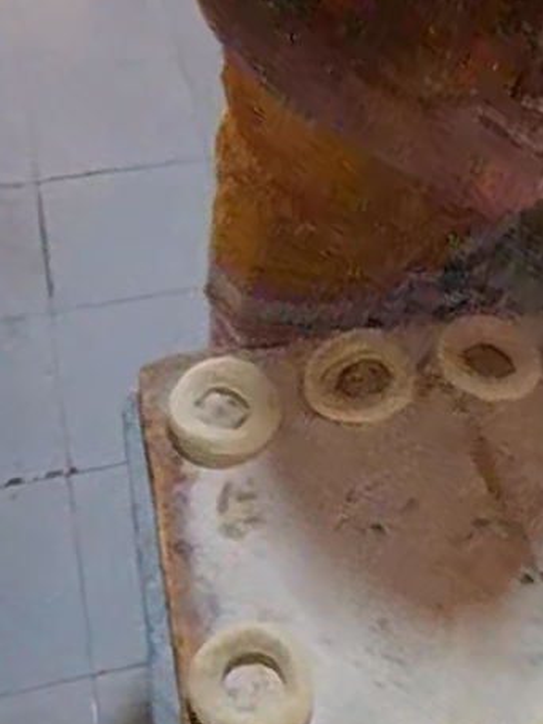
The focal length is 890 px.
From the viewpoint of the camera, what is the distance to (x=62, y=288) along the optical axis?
2002 mm

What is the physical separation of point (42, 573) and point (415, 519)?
1098mm

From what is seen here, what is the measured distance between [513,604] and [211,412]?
0.851 feet

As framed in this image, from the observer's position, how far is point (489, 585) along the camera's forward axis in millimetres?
577

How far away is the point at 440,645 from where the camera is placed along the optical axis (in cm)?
55.2

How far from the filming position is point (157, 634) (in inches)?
23.11

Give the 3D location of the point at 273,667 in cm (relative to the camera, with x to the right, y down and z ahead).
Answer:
(0.1, 19.6, 55.1)

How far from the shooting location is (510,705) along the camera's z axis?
1.718 ft

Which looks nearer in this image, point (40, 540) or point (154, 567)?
point (154, 567)

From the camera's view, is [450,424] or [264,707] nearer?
[264,707]

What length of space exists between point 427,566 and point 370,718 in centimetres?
11.1

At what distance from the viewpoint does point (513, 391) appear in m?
0.67

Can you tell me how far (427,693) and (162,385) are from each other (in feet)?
0.98

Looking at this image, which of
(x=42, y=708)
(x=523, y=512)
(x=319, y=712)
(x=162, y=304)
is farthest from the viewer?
(x=162, y=304)

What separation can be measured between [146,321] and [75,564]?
572 mm

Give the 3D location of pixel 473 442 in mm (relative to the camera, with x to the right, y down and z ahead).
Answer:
(151, 60, 645)

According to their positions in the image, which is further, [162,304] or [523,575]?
[162,304]

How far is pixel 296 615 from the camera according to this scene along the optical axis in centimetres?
57.0

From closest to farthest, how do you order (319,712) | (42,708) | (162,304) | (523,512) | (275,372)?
(319,712) → (523,512) → (275,372) → (42,708) → (162,304)

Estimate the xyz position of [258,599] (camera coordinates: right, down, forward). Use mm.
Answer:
(-9, 159, 578)

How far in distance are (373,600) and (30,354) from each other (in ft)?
4.79

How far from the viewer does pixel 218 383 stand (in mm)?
679

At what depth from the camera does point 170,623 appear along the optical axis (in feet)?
1.90
